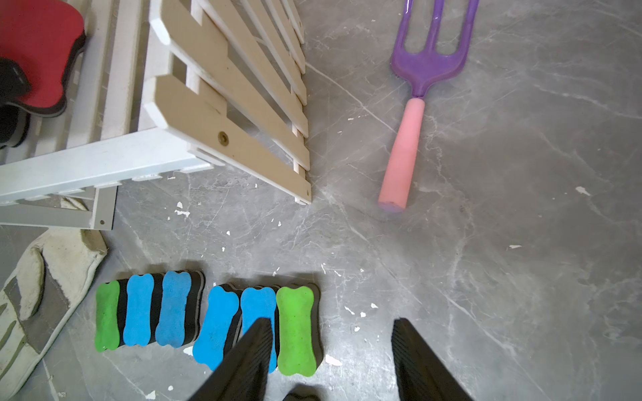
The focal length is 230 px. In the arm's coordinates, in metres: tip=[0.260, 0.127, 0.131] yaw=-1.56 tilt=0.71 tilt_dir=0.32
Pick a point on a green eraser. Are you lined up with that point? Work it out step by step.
Green eraser: at (297, 360)
Spot straight below the gripper: (362, 286)
Gap right in the picture: about -0.056 m
Gap up in the picture: about -0.057 m
Picture right, in the arm's axes = (cos(yaw), sin(yaw)) = (cos(-1.56), sin(-1.56)) = (0.011, -1.000)
Picture up, in the arm's axes = (-sin(yaw), cos(yaw)) = (1.000, 0.011)
Move = gap right * picture right + gap up * picture up = -0.056 * (0.011, -1.000) + (-0.057) * (1.000, 0.011) = (-0.058, 0.055) m
Target = tip + move = (0.260, 0.127) + (-0.058, 0.055) = (0.202, 0.182) m
Distance to move = sqrt((-0.058)^2 + 0.055^2) = 0.080 m
Lined up (within 0.02 m)? 0.080 >= 0.02, so no
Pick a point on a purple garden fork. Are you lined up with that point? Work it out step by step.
Purple garden fork: at (426, 67)
Spot straight below the gripper: (362, 286)
Gap right in the picture: about 0.070 m
Gap up in the picture: about 0.201 m
Picture right, in the arm's axes = (cos(yaw), sin(yaw)) = (cos(-1.56), sin(-1.56)) = (0.011, -1.000)
Picture up, in the arm's axes = (-sin(yaw), cos(yaw)) = (1.000, 0.011)
Move = gap right * picture right + gap up * picture up = 0.070 * (0.011, -1.000) + 0.201 * (1.000, 0.011) = (0.202, -0.068) m
Target = tip + move = (0.260, 0.127) + (0.202, -0.068) = (0.462, 0.059) m
Distance to move = sqrt(0.202^2 + (-0.068)^2) = 0.213 m
Lined up (within 0.02 m)? 0.213 >= 0.02, so no
